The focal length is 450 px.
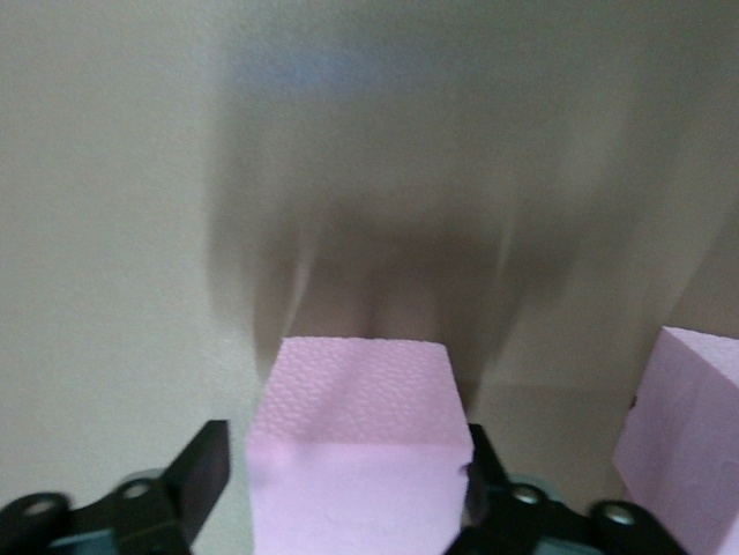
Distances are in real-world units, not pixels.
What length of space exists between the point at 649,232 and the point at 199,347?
168 millimetres

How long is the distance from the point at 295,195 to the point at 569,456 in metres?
0.151

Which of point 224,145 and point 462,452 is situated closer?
point 462,452

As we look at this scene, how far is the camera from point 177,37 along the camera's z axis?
0.446 feet

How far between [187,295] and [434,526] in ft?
0.372

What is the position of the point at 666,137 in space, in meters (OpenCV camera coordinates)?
(0.095, -0.047, 0.143)

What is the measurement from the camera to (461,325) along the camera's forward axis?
16.5 cm

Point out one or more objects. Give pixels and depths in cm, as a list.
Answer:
- pink block (357,434): 11.6 cm

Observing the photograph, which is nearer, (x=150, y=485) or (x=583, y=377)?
(x=150, y=485)

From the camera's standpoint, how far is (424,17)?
5.25 inches

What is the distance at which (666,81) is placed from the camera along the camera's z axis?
0.138 metres

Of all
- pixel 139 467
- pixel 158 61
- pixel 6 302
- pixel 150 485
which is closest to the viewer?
pixel 150 485

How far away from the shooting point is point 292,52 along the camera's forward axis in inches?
5.39

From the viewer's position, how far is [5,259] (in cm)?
16.0

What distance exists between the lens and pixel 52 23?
0.444 ft

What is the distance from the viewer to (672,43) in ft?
0.441

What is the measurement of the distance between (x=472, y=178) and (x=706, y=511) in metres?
0.122

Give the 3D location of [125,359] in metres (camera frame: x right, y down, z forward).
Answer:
(-0.096, 0.030, 0.172)
